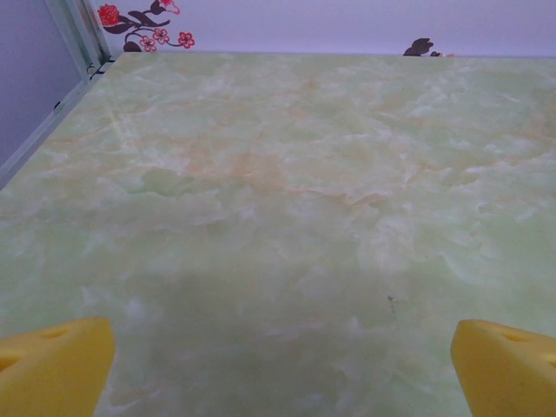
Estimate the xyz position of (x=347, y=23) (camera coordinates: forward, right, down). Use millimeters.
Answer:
(391, 81, -213)

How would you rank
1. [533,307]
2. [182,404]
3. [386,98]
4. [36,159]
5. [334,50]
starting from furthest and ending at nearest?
1. [334,50]
2. [386,98]
3. [36,159]
4. [533,307]
5. [182,404]

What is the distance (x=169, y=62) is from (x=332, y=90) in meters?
0.184

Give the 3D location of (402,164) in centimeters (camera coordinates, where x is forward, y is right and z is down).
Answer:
(25.3, 9.3, -3.2)

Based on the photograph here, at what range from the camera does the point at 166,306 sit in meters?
0.182

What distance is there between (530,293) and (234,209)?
17.7cm

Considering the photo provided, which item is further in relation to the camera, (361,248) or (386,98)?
(386,98)

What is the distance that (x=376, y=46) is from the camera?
0.407 meters

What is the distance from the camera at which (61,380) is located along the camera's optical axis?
7.5 cm

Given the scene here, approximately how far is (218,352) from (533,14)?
46.4 centimetres

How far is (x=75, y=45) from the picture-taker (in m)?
0.406

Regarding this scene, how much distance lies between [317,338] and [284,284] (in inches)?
1.34

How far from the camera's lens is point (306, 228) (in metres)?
0.215

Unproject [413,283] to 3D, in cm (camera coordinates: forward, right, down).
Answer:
(18.8, 7.5, 4.2)

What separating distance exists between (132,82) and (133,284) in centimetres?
24.1

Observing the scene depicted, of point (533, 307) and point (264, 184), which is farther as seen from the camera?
point (264, 184)

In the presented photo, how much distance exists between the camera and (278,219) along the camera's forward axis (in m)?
0.220

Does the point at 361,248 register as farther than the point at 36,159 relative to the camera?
No

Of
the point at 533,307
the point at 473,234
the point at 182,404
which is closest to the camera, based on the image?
the point at 182,404

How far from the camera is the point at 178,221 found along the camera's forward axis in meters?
0.222

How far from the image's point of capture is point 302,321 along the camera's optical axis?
17.5cm

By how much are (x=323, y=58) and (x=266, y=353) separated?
315 mm

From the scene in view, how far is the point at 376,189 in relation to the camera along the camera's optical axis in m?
0.236
